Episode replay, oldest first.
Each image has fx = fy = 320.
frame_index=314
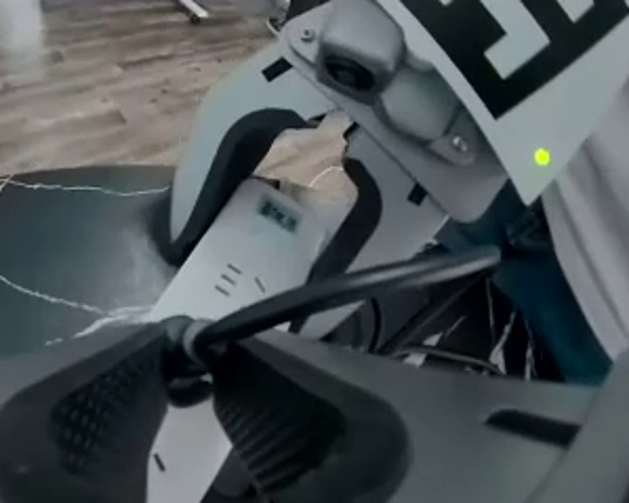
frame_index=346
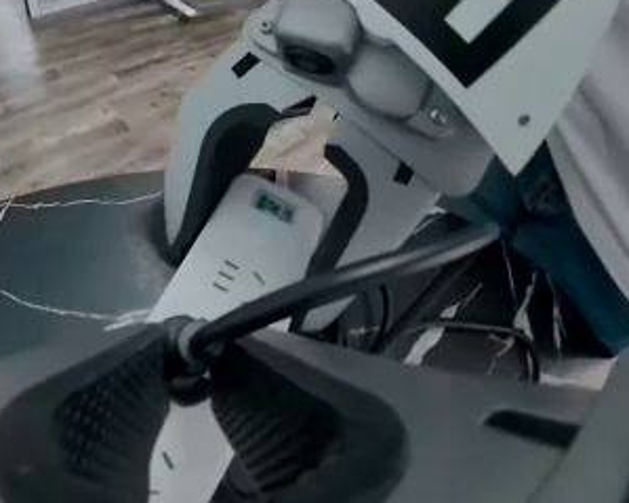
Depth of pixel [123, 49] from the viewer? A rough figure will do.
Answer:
About 114 centimetres.
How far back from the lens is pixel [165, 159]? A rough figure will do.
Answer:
The camera is 101 centimetres from pixel [165, 159].
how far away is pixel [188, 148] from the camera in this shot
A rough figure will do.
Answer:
Estimated at 13 centimetres.
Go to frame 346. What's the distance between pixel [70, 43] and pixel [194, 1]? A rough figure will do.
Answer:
Close to 96 centimetres.
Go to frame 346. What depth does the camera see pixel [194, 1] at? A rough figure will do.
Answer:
Close to 157 centimetres.
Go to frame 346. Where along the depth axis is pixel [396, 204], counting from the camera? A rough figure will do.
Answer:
Somewhere near 12 centimetres.
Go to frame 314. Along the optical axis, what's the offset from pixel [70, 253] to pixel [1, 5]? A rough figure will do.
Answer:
Around 63 centimetres deeper.
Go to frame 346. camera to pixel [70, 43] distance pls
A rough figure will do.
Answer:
About 101 centimetres.
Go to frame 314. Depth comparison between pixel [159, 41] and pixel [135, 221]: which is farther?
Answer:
Pixel [159, 41].
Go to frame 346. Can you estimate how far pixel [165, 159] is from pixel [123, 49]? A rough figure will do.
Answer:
My estimate is 77 centimetres.
